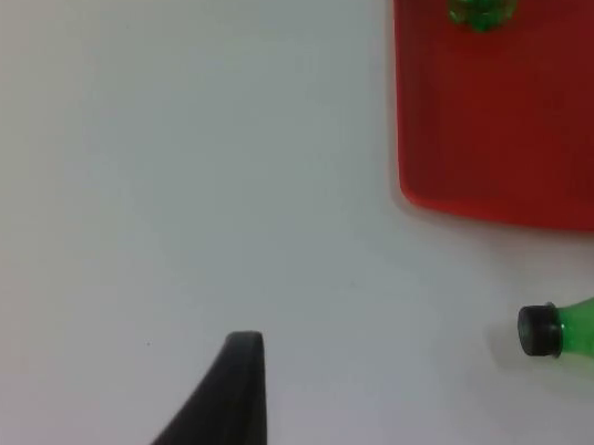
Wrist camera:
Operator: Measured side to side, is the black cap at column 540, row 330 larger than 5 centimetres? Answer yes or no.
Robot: No
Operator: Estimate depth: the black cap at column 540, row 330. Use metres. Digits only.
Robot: 0.395
